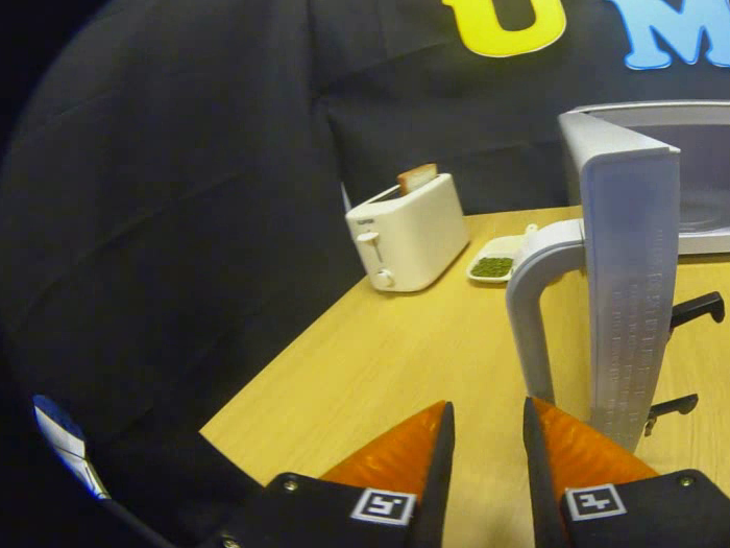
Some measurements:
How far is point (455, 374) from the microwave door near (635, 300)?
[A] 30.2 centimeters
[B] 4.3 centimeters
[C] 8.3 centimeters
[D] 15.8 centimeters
A

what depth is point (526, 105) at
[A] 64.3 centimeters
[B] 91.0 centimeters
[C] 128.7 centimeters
A

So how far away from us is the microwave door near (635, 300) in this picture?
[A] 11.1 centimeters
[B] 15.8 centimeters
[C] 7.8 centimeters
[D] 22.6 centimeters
C

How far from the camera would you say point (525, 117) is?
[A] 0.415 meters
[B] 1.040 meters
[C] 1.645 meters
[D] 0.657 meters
D

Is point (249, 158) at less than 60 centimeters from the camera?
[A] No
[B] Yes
A

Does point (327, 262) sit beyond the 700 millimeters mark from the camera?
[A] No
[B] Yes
B

